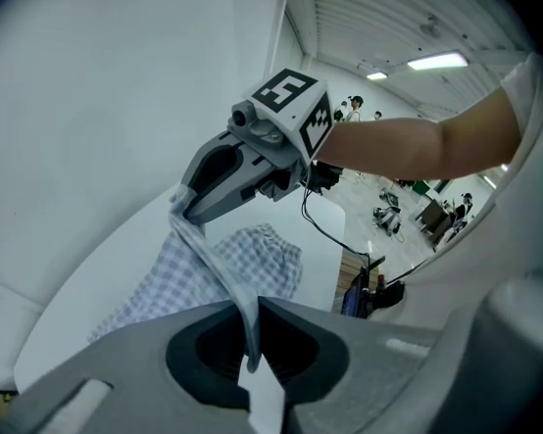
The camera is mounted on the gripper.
Which one is deeper in the image, the spot at 142,192 or the spot at 382,227?
Options: the spot at 382,227 | the spot at 142,192
the spot at 382,227

Estimate the true distance between the spot at 357,184 and the spot at 326,224.
Options: 3.586m | 1.835m | 0.480m | 0.939m
3.586m

Does the spot at 326,224 fall at a range of less than 1m from the camera?
Options: No | Yes
Yes

From the camera's viewpoint, is the spot at 125,297 closer in than the spot at 357,184?
Options: Yes | No
Yes

